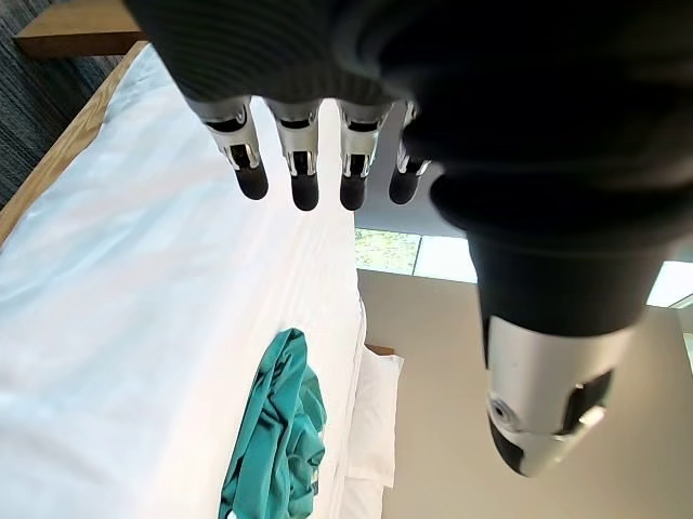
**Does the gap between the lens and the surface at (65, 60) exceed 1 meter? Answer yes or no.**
No.

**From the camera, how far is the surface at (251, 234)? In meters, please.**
Approximately 0.368 meters.

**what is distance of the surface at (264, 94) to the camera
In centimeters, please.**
Approximately 7.7 centimeters.

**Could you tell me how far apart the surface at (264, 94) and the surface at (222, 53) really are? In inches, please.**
Approximately 0.5 inches.

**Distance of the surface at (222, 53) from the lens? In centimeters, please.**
Approximately 6.5 centimeters.

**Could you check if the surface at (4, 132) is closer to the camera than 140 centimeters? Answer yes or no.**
Yes.

